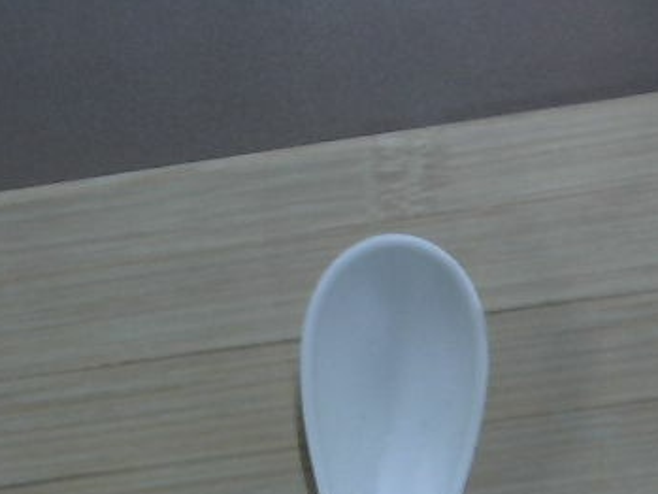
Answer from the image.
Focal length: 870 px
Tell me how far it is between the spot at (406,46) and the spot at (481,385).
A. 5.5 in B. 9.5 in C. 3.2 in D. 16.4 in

C.

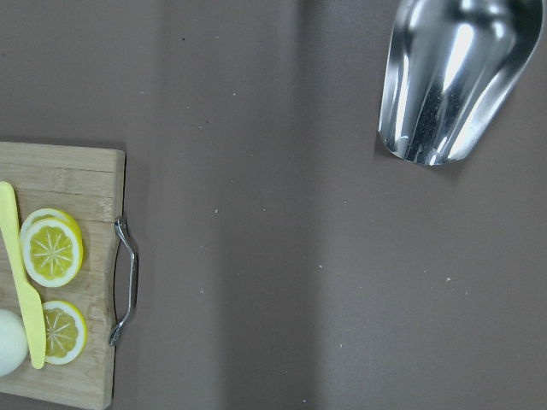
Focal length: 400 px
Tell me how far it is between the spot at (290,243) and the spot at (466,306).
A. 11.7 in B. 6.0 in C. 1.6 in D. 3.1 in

B.

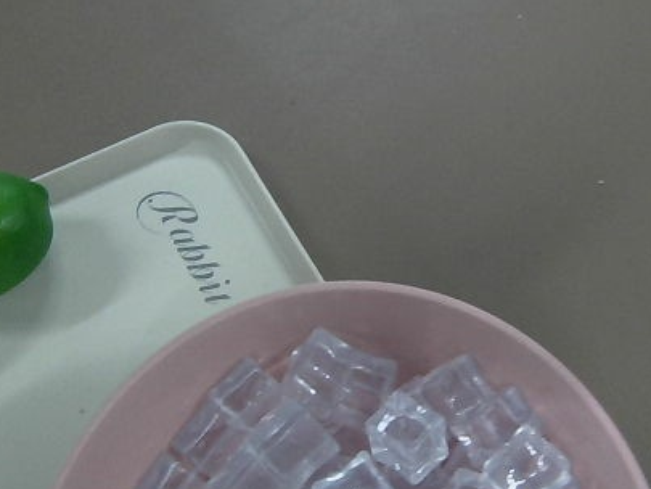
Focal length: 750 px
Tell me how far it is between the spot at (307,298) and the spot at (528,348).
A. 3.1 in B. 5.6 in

A.

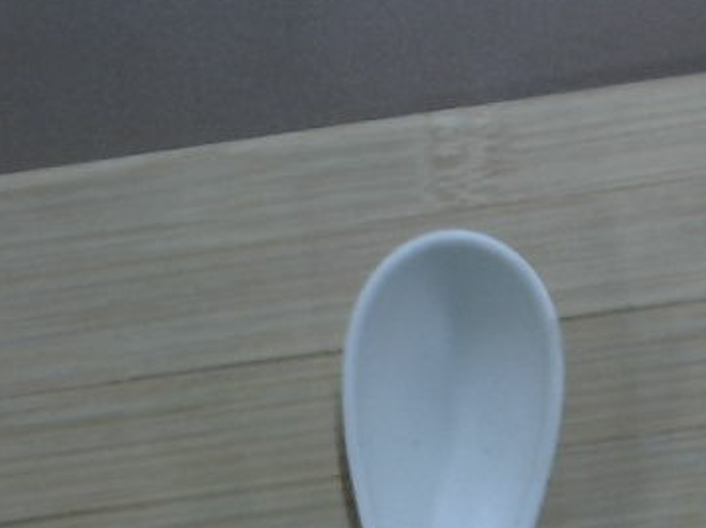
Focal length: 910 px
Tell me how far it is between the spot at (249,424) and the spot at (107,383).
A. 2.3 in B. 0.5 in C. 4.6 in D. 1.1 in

D.

